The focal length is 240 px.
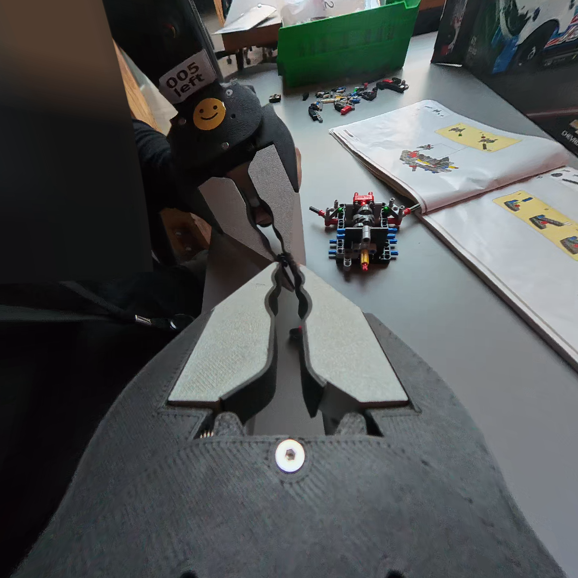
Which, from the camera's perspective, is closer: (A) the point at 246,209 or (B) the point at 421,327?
(A) the point at 246,209

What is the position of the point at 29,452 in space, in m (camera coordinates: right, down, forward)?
(-0.178, 0.113, 0.167)

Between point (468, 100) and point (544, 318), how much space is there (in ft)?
1.420

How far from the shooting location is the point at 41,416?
17.5 centimetres

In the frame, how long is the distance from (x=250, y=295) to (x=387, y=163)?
0.329m

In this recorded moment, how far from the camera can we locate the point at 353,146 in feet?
1.265

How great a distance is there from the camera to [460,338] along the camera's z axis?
0.201 meters

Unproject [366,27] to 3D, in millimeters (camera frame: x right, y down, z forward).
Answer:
(156, -528, 490)

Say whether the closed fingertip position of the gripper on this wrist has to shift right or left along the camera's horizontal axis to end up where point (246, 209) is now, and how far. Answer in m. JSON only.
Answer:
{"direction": "left", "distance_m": 0.029}

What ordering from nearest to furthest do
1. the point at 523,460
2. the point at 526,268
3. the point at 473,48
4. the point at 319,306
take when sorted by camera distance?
the point at 319,306 < the point at 523,460 < the point at 526,268 < the point at 473,48

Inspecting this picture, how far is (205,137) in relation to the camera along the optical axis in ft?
0.580

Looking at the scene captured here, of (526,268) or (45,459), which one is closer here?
(45,459)

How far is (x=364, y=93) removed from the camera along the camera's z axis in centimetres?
49.1

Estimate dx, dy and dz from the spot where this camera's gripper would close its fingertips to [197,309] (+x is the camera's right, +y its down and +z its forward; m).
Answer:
(-0.127, 0.042, 0.187)

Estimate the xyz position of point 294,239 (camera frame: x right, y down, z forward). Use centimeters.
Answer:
(0.4, -3.3, 16.3)

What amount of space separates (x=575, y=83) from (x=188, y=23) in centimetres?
45.9

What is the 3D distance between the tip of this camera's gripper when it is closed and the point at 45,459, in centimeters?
22.3

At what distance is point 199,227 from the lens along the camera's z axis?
1.209 meters

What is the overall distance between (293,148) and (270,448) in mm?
177

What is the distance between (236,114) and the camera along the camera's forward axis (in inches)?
6.88

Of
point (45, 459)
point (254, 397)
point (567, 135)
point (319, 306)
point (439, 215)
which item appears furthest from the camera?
point (567, 135)

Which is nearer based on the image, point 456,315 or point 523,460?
point 523,460

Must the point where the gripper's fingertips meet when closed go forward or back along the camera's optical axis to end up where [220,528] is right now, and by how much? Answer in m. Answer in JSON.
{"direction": "back", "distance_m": 0.112}

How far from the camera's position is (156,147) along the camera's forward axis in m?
0.308

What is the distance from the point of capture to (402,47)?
1.695 ft

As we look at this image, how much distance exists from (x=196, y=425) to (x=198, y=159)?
0.585 ft

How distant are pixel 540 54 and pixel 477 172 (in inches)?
9.30
